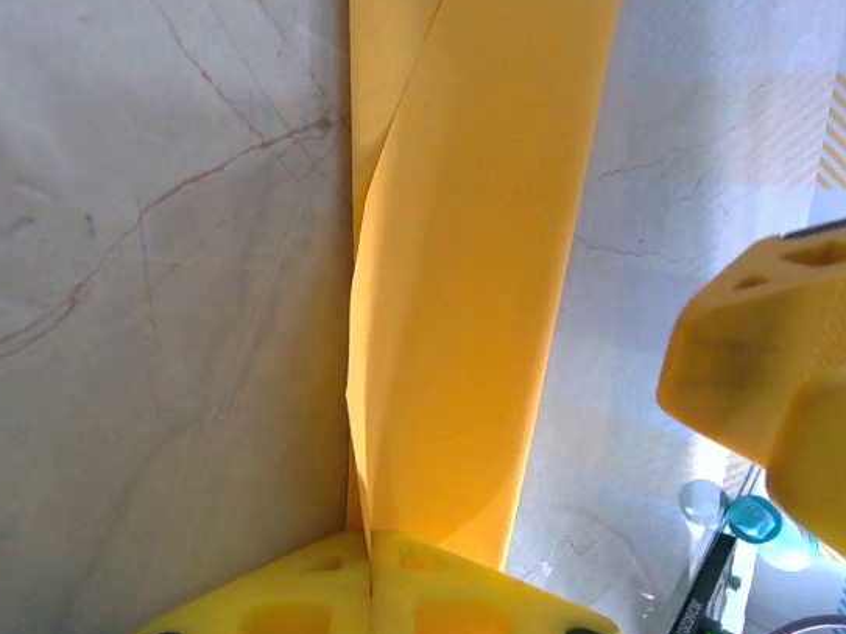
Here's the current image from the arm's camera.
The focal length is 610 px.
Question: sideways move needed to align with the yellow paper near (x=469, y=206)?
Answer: right: 1.5 cm

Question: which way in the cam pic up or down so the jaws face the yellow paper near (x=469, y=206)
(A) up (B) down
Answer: (A)

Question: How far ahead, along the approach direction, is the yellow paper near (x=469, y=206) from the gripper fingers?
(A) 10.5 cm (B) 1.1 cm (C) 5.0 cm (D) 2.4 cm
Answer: (D)

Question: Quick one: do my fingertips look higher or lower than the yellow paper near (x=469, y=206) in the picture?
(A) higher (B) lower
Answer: (B)

